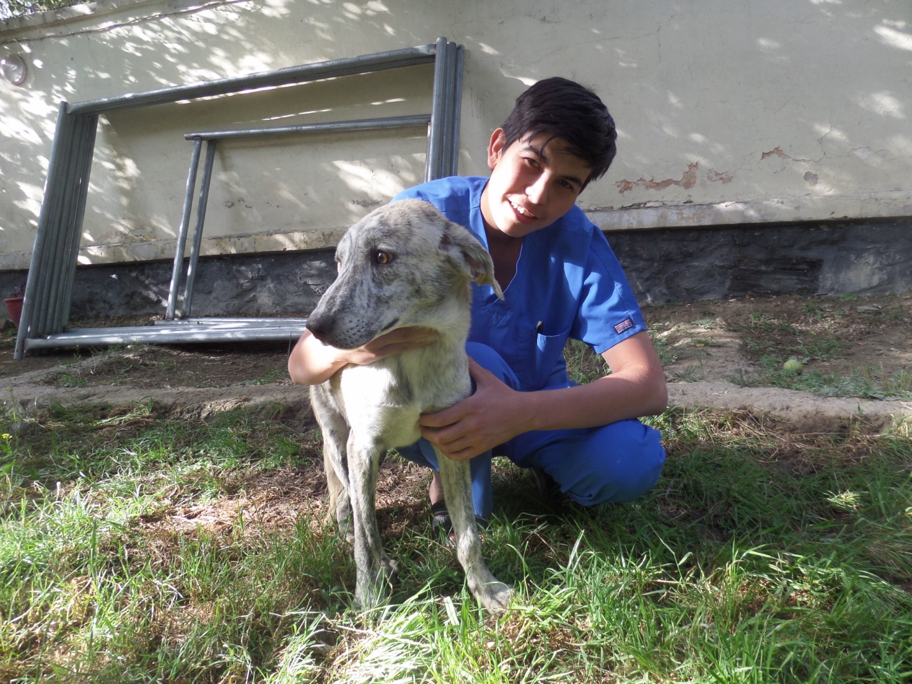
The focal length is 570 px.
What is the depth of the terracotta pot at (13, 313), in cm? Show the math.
Opposite edges: (16, 297), (16, 326)
True span ≈ 31.1 cm
Apparent span = 326 − 297 = 29 px
Depth = focal length × true span ÷ apparent span = 570 × 31.1 ÷ 29 = 611.3 cm
